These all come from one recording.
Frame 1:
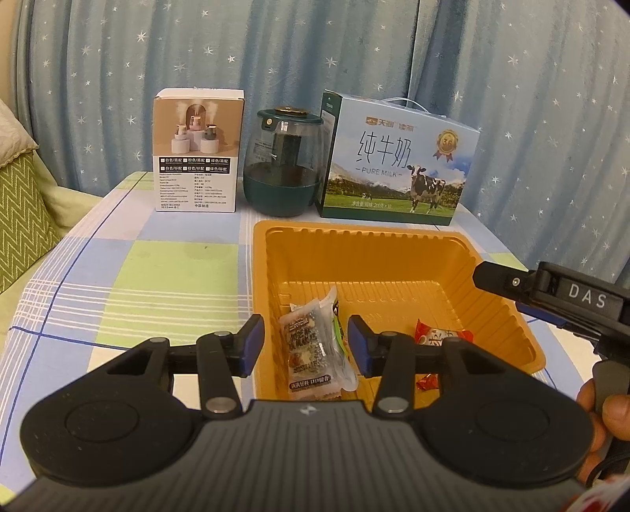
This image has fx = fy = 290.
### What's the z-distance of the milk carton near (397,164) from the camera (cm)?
approximately 47 cm

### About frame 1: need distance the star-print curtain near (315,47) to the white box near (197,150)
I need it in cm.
approximately 46 cm

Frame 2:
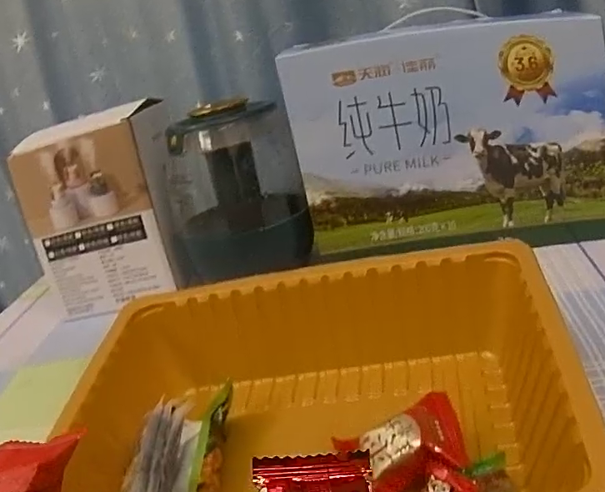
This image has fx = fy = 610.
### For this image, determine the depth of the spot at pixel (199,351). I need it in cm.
approximately 42 cm

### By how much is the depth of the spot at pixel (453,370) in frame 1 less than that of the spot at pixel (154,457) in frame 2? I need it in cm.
24 cm

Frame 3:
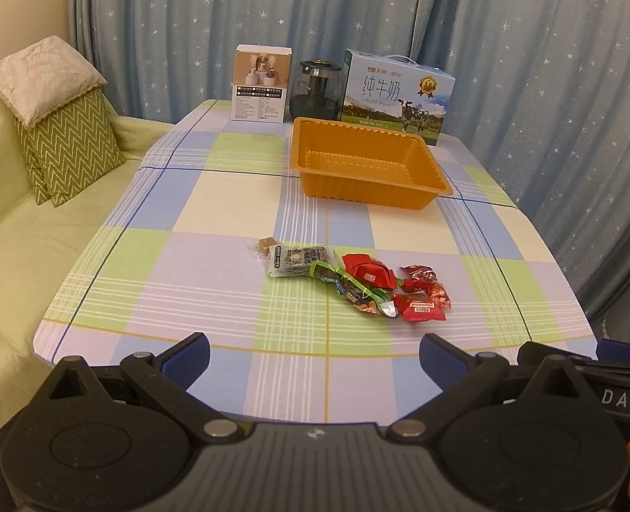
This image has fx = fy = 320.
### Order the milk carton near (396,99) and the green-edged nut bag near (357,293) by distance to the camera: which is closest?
the green-edged nut bag

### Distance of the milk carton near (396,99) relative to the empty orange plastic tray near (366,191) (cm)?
approximately 38 cm

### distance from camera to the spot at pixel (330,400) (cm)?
approximately 29 cm

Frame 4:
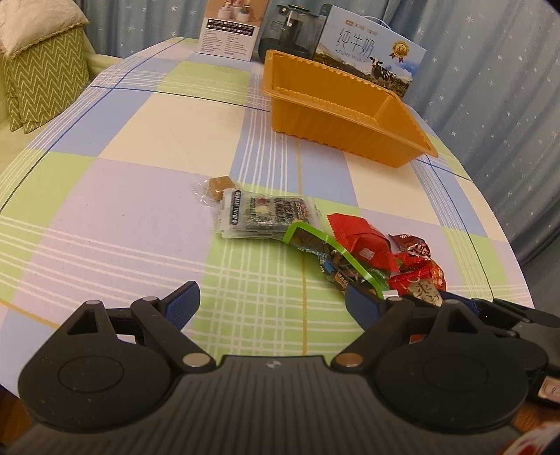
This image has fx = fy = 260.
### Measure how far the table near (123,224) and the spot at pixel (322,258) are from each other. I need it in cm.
approximately 17 cm

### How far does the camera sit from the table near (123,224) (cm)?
approximately 19 cm

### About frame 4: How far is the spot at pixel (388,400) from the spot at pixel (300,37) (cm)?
approximately 66 cm

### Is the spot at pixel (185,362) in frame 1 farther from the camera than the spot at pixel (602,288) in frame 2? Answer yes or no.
no

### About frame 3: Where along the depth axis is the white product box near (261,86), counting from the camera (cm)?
approximately 70 cm

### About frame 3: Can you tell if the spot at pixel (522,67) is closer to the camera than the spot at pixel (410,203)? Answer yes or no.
no

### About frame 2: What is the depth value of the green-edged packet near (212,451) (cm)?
approximately 33 cm

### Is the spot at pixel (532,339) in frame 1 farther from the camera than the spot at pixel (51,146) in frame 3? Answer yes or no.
no

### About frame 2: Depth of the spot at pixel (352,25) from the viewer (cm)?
approximately 82 cm

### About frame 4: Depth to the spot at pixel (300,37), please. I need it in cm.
approximately 51 cm

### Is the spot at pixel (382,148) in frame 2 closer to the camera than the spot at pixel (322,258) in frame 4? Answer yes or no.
no

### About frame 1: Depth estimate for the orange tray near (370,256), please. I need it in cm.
approximately 34 cm

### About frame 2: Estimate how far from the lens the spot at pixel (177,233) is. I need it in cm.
approximately 58 cm

